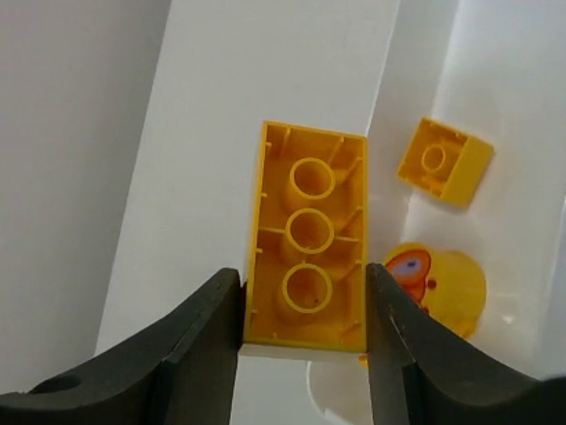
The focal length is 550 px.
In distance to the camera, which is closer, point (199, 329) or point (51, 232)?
point (199, 329)

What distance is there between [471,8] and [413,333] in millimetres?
227

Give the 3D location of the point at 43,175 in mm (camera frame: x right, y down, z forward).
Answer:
(-257, -40, 605)

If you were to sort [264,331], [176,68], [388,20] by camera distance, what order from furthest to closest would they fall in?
[176,68], [388,20], [264,331]

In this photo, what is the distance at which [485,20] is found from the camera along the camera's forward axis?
10.30 inches

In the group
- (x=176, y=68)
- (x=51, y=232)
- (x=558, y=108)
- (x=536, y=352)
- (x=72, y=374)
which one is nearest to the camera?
(x=72, y=374)

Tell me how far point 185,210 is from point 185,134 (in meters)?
0.075

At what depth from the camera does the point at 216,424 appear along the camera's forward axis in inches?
4.27

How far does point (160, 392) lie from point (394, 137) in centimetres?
20.8

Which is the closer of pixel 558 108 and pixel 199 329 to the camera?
pixel 199 329

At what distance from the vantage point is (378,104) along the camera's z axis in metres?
0.253

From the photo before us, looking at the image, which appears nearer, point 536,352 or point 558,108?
point 536,352

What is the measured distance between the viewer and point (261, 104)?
41.5 cm

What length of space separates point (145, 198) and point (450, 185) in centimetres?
38.2

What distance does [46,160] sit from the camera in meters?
0.605

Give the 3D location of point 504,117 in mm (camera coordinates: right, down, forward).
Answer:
(102, -43, 243)

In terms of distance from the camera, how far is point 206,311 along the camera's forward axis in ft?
0.359

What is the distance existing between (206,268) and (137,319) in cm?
12.4

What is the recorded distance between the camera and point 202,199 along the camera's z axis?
0.462 metres

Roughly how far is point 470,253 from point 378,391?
0.159 meters

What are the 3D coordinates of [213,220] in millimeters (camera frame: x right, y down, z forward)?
(-55, 6, 441)

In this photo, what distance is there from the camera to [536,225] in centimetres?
22.2

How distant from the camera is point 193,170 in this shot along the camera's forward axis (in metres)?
0.483
